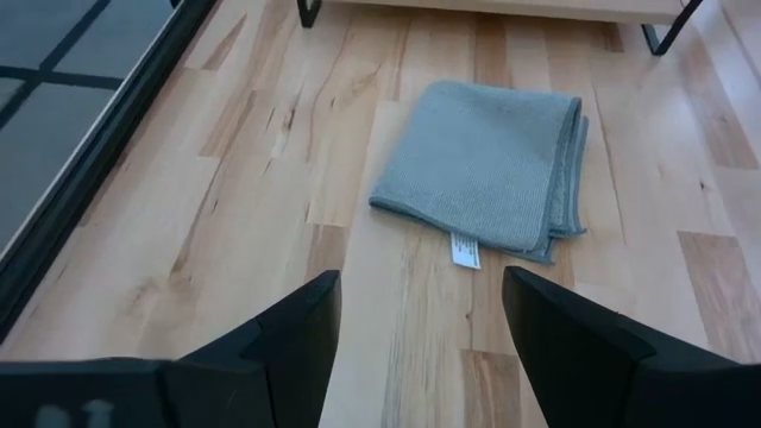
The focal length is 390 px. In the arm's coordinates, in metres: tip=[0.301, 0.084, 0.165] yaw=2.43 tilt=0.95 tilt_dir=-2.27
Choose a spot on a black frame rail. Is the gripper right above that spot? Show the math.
Black frame rail: at (38, 243)
Where the gripper would land: (405, 396)
Error right in the image ≈ -0.280 m
Error up in the image ≈ 0.103 m
Image right, in the arm's axes = (cos(yaw), sin(yaw)) = (cos(2.43), sin(2.43)) = (-0.757, 0.653)
Image up, in the arm's axes = (-sin(yaw), cos(yaw)) = (-0.653, -0.757)
Move = error right × image right + error up × image up = -0.280 × (-0.757, 0.653) + 0.103 × (-0.653, -0.757) = (0.145, -0.261) m
Goal = tip + move = (0.301, 0.084) + (0.145, -0.261) = (0.446, -0.177) m
Distance to move = √(0.145² + (-0.261)²) = 0.299 m
Lined up (within 0.02 m)? 0.299 ≥ 0.02, so no
